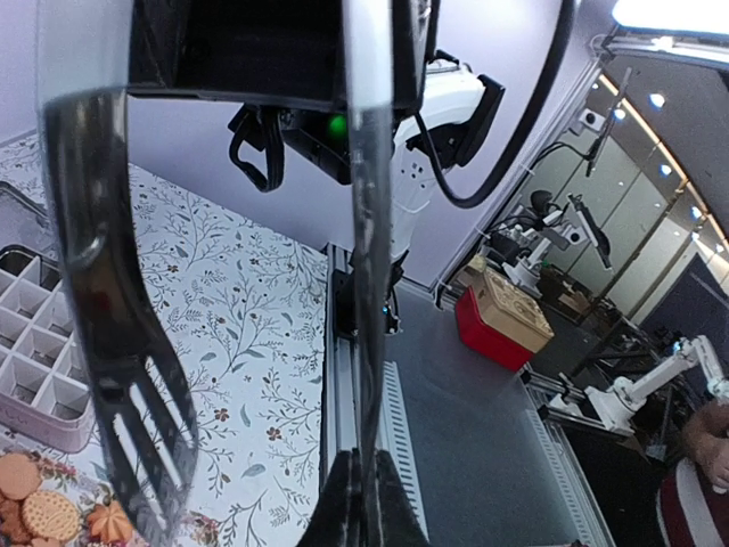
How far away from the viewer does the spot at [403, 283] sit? 92.0 centimetres
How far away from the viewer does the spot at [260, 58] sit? 8.9 centimetres
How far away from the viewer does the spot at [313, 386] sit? 50.2 centimetres
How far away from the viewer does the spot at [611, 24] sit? 62.5 centimetres
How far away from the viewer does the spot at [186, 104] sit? 69.4 centimetres
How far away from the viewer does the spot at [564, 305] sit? 440.5 centimetres
